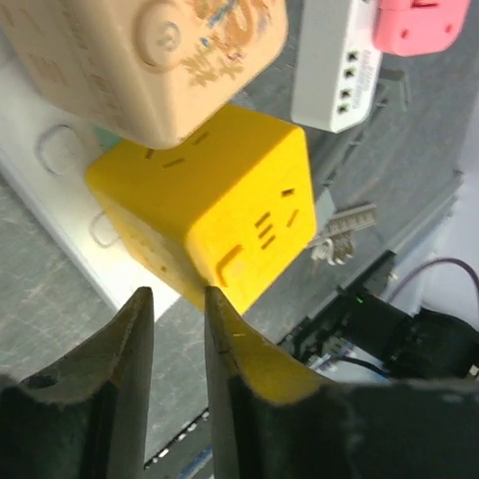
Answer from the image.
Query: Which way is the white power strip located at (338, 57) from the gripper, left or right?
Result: right
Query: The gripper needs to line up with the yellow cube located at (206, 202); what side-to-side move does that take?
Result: right 1 cm
